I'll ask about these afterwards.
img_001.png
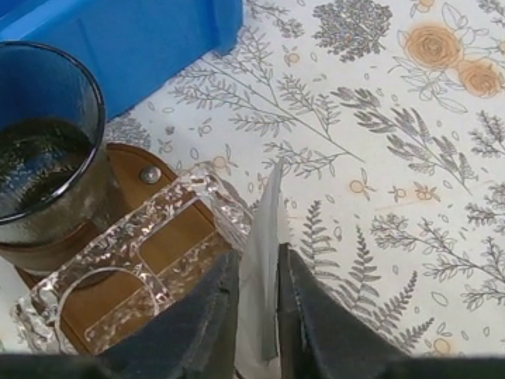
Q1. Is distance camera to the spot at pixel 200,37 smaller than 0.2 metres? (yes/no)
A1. no

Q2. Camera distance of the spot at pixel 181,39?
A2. Looks like 0.360 metres.

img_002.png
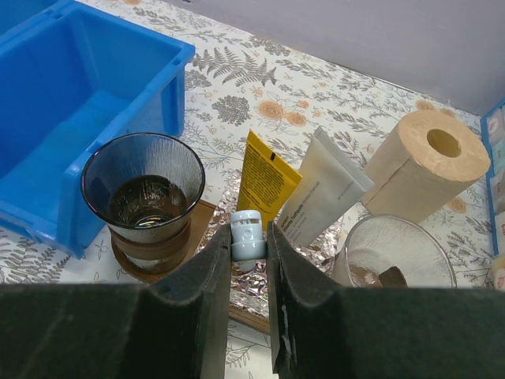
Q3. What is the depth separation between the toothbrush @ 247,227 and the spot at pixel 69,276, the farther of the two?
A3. It's 0.170 metres farther away.

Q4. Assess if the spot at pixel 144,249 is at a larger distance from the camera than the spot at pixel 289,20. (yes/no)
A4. no

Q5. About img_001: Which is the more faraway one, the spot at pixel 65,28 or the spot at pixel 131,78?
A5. I'd go with the spot at pixel 131,78.

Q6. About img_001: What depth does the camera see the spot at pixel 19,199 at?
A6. The camera is 0.268 metres from the spot at pixel 19,199.

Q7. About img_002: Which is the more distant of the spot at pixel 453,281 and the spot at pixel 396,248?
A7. The spot at pixel 396,248 is further away.

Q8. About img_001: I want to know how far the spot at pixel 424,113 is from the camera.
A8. About 0.369 metres from the camera.

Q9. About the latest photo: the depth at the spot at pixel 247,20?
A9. It's about 0.590 metres away.

